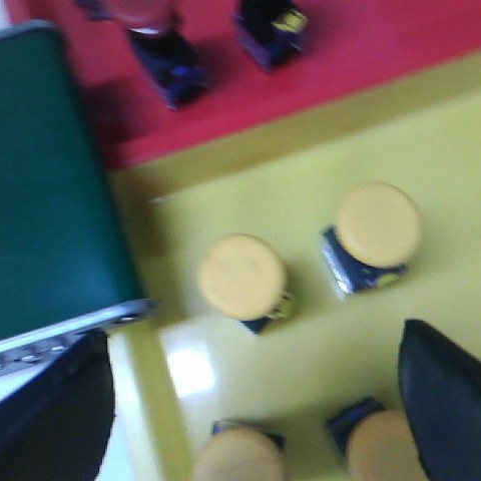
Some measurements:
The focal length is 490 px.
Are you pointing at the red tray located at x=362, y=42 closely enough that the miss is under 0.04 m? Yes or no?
No

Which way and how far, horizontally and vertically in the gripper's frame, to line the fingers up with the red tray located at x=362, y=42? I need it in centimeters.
Right: 6.8 cm / up: 7.1 cm

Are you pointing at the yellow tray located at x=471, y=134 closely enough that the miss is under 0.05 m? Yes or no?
No

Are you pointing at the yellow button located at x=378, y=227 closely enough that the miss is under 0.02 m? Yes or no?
No

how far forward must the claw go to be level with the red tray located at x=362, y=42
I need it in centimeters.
25.3 cm

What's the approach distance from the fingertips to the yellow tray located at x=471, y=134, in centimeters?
21.7 cm

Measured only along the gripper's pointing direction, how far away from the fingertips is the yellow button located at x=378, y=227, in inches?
4.3 in

